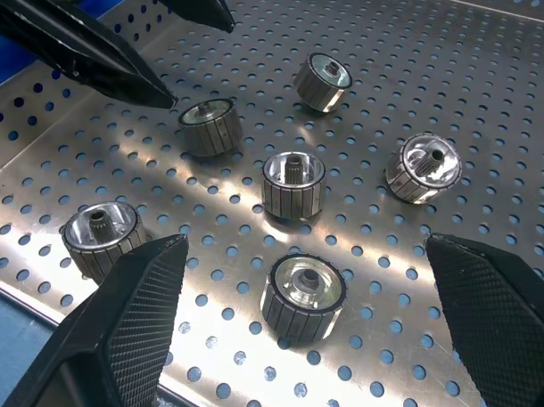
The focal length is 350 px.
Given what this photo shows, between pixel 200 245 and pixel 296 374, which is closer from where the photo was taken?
pixel 296 374

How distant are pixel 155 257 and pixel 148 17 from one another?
286 millimetres

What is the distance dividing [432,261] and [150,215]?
163mm

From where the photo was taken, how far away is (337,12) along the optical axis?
361 mm

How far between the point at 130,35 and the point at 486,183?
0.292 m

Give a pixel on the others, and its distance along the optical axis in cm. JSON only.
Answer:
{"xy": [293, 183], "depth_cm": 19.9}

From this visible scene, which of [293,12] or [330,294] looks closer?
[330,294]

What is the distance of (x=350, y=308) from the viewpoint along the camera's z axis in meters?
0.185

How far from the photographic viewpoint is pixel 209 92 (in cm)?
27.7

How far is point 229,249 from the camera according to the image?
20.2 cm

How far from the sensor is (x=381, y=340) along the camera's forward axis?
177 mm

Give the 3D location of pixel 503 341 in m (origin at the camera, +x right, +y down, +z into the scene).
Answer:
(0.045, 0.027, 0.069)

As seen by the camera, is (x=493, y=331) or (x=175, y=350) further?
(x=175, y=350)

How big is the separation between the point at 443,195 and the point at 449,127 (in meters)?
0.068

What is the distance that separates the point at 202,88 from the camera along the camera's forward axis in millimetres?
279

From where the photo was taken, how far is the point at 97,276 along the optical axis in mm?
173

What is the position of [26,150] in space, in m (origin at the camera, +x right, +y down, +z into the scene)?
(-0.165, -0.036, 0.232)

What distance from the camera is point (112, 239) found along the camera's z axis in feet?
0.546
